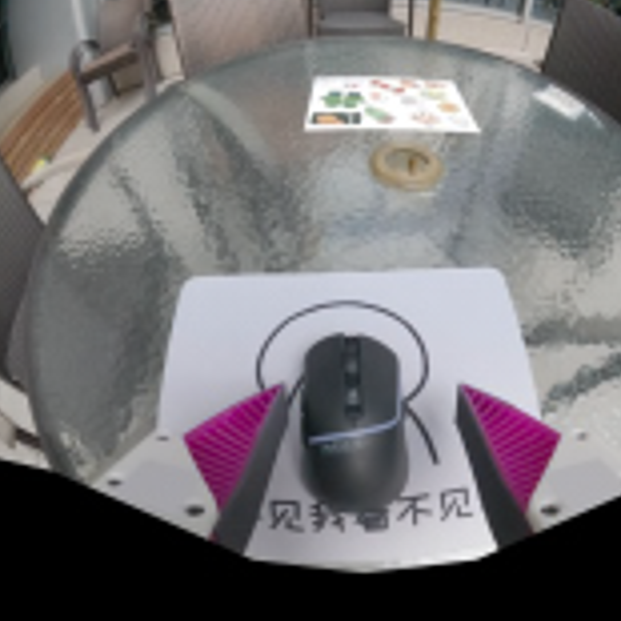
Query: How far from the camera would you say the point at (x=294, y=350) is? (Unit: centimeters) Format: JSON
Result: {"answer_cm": 25.0}
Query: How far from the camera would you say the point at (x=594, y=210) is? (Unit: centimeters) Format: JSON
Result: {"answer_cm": 27.8}
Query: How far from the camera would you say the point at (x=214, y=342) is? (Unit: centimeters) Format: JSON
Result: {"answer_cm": 26.0}
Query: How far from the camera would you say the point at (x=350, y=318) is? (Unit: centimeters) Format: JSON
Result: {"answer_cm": 25.7}
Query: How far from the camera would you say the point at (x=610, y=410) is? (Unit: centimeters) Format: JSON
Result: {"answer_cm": 18.7}
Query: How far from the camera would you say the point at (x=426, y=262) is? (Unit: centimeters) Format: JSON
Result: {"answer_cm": 27.3}
